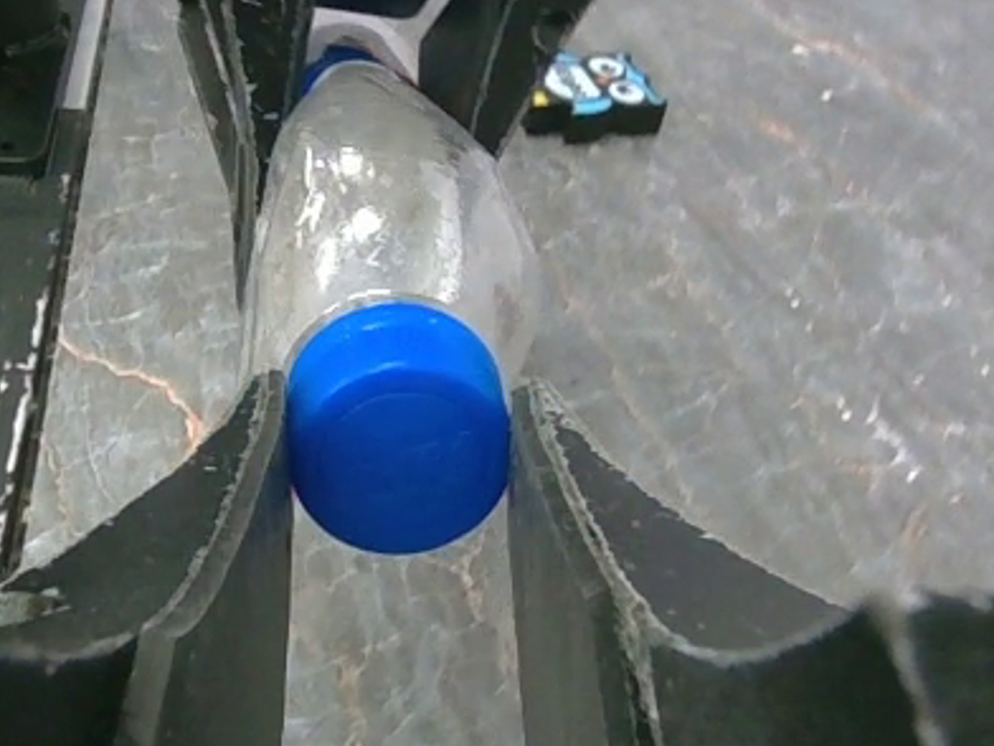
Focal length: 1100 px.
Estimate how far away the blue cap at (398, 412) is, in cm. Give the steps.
Physical size ≈ 3.2 cm
Opposite edges: (398, 303), (398, 554)
Size in pixels = 554 − 303 = 251 px
Depth = focal length × physical size / size in pixels = 1100 × 3.2 / 251 = 14.0 cm
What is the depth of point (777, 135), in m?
0.550
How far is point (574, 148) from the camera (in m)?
0.515
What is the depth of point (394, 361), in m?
0.133
